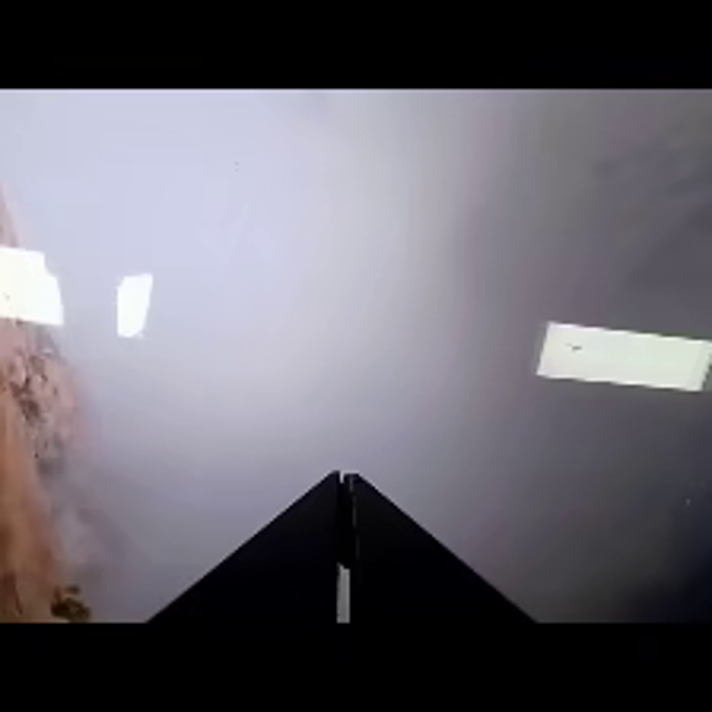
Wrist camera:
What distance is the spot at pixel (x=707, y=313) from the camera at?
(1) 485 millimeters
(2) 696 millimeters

(1)

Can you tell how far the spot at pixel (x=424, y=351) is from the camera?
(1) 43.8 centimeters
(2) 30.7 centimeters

(1)

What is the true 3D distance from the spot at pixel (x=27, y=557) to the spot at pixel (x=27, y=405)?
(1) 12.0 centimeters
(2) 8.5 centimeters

(2)

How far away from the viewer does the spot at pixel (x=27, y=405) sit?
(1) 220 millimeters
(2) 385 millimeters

(2)

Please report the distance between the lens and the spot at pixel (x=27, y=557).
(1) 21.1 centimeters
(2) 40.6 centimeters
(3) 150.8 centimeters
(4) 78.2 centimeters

(2)

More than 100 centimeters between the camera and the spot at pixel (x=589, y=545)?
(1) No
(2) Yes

(1)

